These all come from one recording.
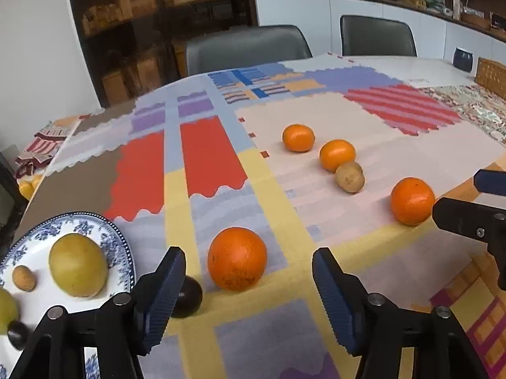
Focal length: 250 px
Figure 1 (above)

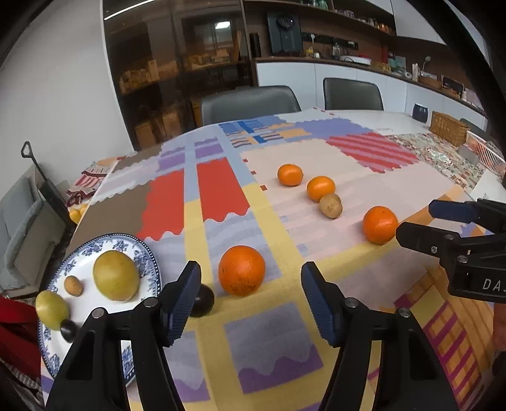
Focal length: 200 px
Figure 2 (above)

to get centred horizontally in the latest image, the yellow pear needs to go right.
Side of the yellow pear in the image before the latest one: left.
